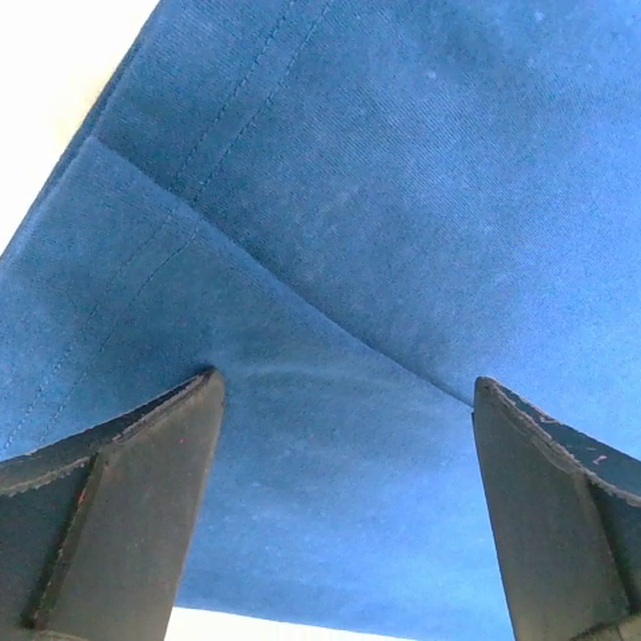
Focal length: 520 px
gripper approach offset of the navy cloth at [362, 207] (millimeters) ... 30
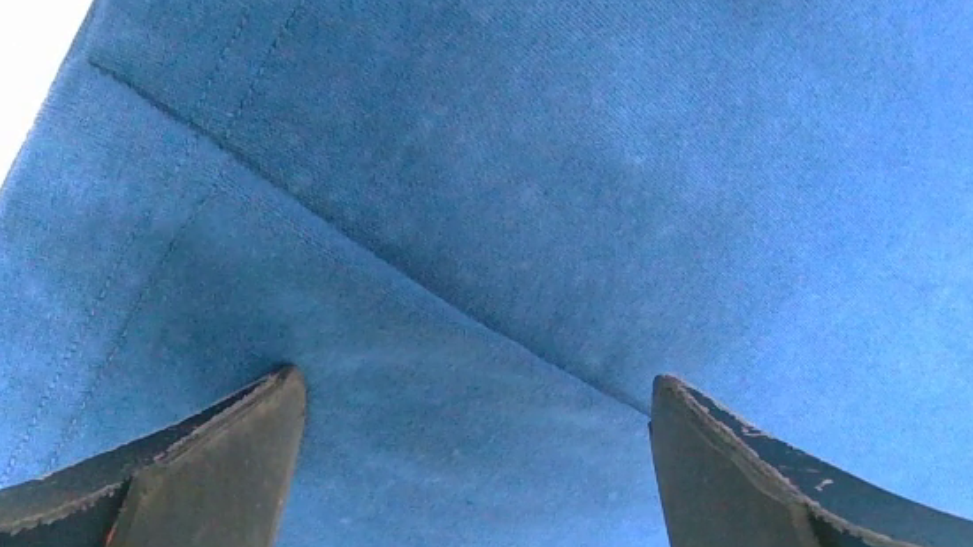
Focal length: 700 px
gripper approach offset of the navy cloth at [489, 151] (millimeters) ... 32
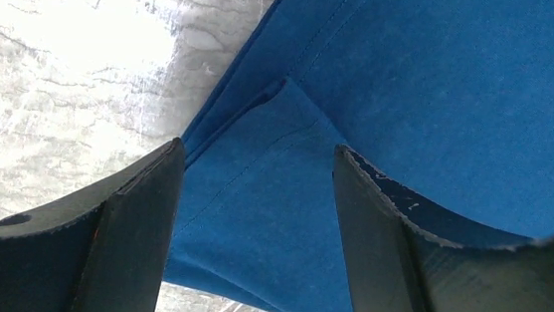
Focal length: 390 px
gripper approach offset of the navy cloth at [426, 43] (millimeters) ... 39
